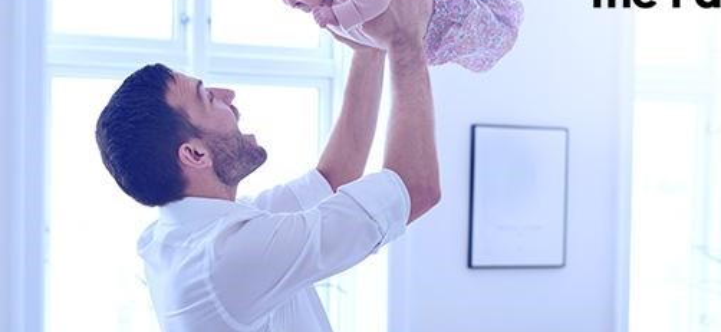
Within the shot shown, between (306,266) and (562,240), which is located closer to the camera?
(306,266)

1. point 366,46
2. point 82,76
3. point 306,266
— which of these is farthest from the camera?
point 82,76

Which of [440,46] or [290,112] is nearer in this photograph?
[440,46]

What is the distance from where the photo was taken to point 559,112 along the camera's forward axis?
3.65 m

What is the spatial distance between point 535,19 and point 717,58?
1135mm

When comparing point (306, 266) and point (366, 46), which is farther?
point (366, 46)

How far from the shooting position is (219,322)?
1415mm

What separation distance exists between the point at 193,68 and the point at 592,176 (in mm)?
1633

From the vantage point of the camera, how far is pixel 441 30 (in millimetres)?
1872

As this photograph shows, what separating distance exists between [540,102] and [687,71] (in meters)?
0.98

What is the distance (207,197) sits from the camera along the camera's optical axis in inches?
61.9

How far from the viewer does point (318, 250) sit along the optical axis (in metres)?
1.35

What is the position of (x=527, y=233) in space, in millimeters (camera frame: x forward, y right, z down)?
(3564, 644, 260)

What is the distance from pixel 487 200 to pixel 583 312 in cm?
64

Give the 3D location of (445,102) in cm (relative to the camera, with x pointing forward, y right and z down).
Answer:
(342, 32, -24)

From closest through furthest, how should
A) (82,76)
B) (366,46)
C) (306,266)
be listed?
(306,266)
(366,46)
(82,76)

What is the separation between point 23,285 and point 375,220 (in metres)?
1.87

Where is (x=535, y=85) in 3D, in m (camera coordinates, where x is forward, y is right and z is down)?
(3.60, 0.68, -0.31)

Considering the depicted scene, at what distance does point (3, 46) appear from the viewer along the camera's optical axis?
2815mm

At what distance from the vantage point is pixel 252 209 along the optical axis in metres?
1.55

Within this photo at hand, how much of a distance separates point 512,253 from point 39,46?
6.13ft

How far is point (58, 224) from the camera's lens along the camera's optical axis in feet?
10.6

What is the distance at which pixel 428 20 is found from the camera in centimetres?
165
